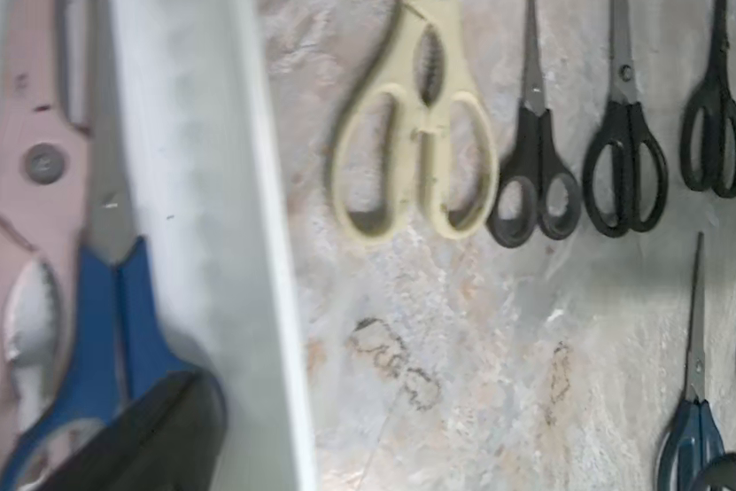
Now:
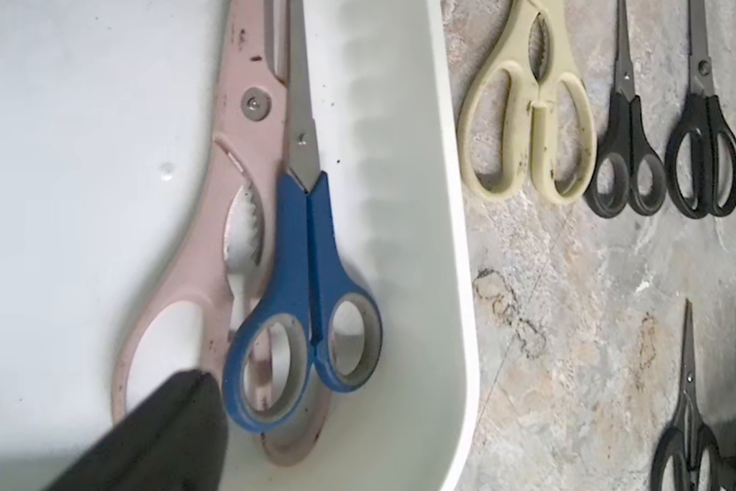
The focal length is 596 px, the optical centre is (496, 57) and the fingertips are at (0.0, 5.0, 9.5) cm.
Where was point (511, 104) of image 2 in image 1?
[394, 131]
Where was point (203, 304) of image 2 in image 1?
out of view
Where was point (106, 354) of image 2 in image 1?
out of view
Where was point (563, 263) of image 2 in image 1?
[461, 301]
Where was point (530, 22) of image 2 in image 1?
[418, 36]
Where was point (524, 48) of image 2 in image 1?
[409, 66]
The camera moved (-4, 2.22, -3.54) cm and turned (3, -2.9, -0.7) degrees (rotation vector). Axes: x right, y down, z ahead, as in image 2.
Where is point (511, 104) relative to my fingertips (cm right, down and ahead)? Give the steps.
Same point in image 1: (394, 131)
Lens distortion: small
With the camera's turn undone = (394, 131) rotated by (-3, 2.9, 0.7) degrees = (423, 161)
Disparity in x = 423 - 511 = -88 px
Pixels from centre = 423 - 496 = -73 px
Depth = (focal length * move right - pixels from centre * move ahead) / disparity = (596 * (-4) - (-73) * (-3.54)) / (-88) = (-2384 - 258.42) / (-88) = -2642.42 / (-88) = 30.0 cm
Right of the camera: about 0.7 cm
Down from the camera: about 2.2 cm
Offset = (right, down, depth) - fingertips = (0.7, 2.2, 30.0) - (0.0, 5.0, 9.5) = (0.7, -2.8, 20.5) cm
Would the fingertips close on that exact spot? no
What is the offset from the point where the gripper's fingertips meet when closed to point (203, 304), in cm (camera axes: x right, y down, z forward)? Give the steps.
Same point in image 1: out of view, so can't triangulate
Depth: about 20.9 cm
Right of the camera: about -10.3 cm
Down from the camera: about 8.1 cm
Offset = (right, down, depth) - fingertips = (-10.3, 8.1, 20.9) - (0.0, 5.0, 9.5) = (-10.3, 3.1, 11.4) cm
Would the fingertips close on that exact spot? no
